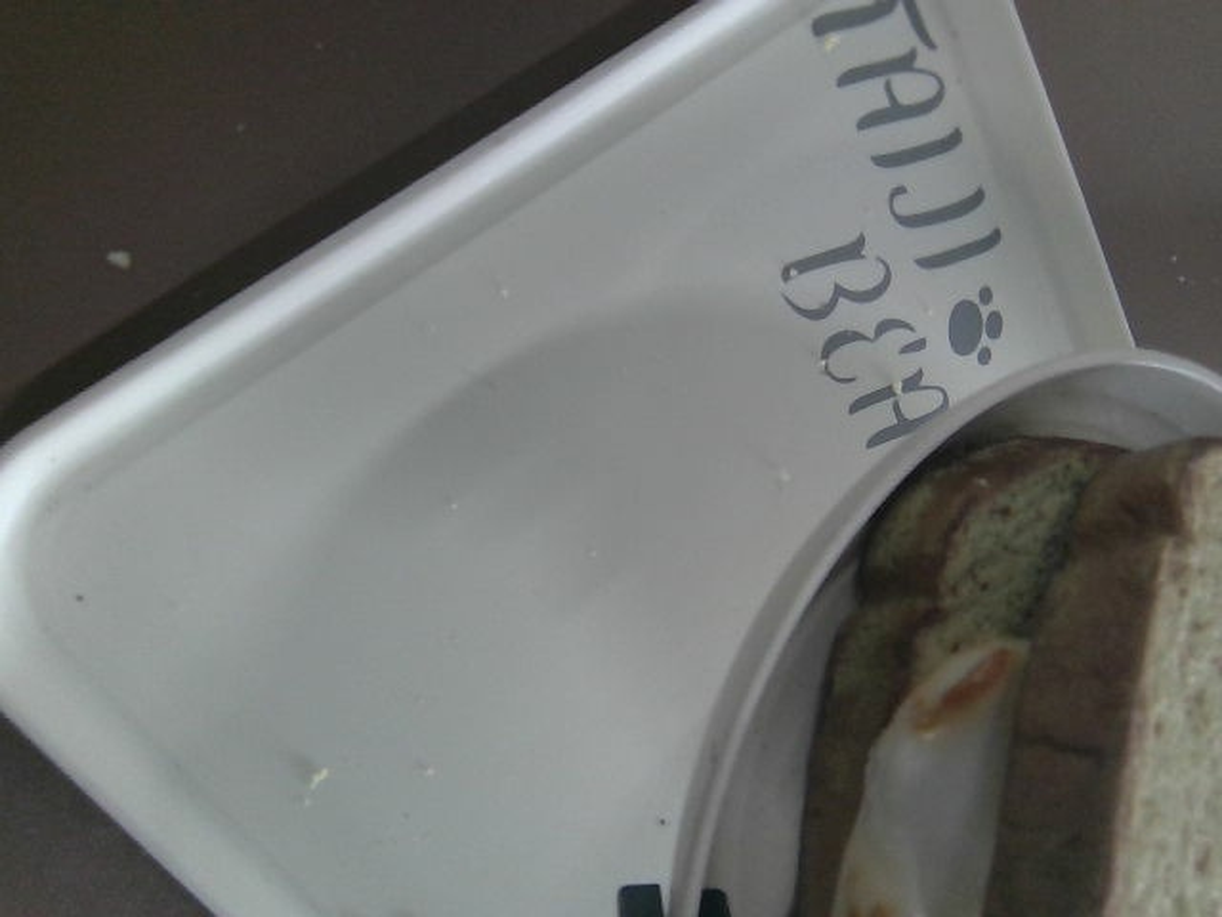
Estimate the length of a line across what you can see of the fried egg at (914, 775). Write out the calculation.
Actual span ≈ 2.1 cm
Edge pixels: (865, 767), (1003, 791)
Span in the image = √((1003 - 865)² + (791 - 767)²) = 140 px
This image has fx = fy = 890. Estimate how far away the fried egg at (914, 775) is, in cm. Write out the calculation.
Depth = focal length · actual span / span in the image = 890 · 2.1 / 140 = 13.3 cm
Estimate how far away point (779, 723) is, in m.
0.166
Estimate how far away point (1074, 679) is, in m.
0.134
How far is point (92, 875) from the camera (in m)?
0.173
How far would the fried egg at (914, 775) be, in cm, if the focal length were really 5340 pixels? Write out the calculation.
Depth = focal length · actual span / span in the image = 5340 · 2.1 / 140 = 80.1 cm
